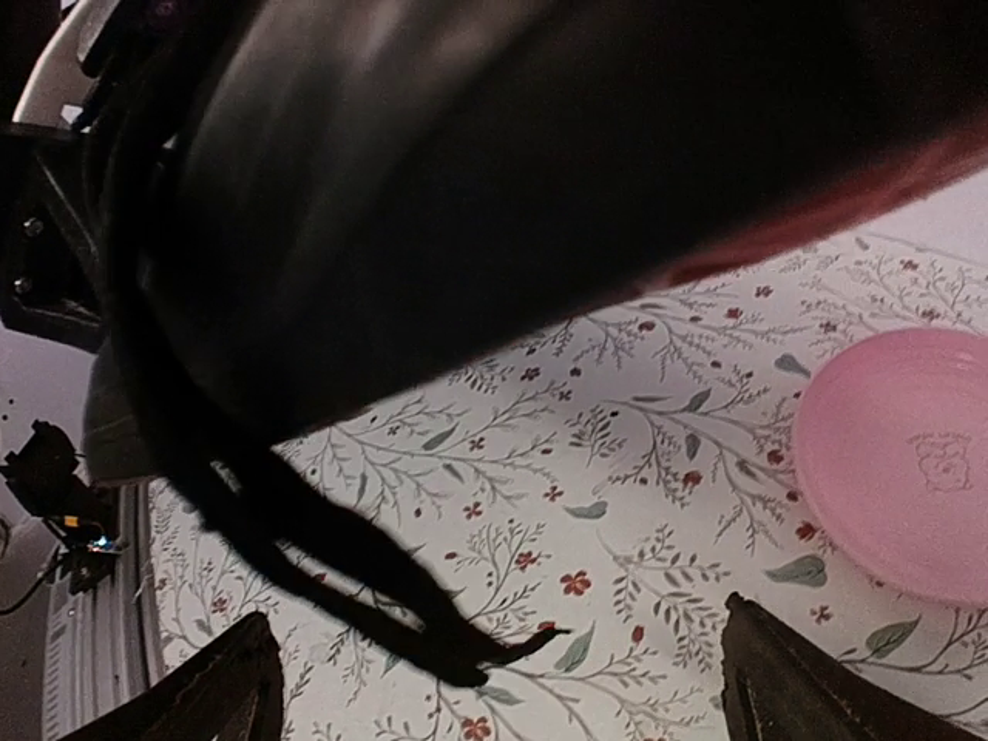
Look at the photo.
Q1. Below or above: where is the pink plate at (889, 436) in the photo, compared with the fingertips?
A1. Above

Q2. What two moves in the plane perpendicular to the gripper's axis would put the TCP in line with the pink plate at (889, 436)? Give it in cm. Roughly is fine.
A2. Right: 23 cm / down: 6 cm

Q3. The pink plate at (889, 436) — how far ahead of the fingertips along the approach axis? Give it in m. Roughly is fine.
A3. 0.15 m

